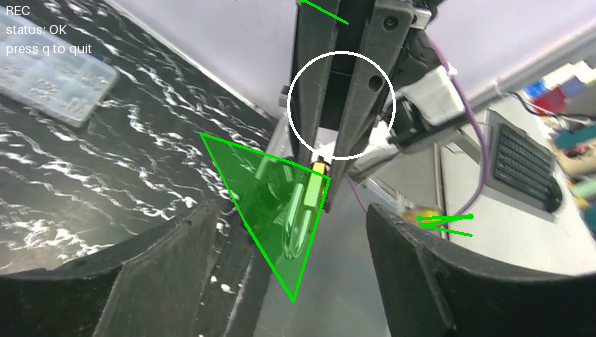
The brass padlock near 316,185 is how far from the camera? Somewhere near 17.8cm.
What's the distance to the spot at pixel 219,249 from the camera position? Somewhere near 60.9cm.
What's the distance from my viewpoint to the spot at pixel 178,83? Approximately 72.7cm.
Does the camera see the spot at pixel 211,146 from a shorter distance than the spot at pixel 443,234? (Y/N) Y.
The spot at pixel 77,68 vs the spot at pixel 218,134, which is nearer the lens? The spot at pixel 77,68, by the look of it.
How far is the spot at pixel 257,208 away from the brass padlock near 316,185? Straight line: 52.4cm.
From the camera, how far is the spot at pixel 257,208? 68.7cm or so.
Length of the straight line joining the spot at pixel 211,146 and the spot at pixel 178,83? Straight line: 17.4cm.
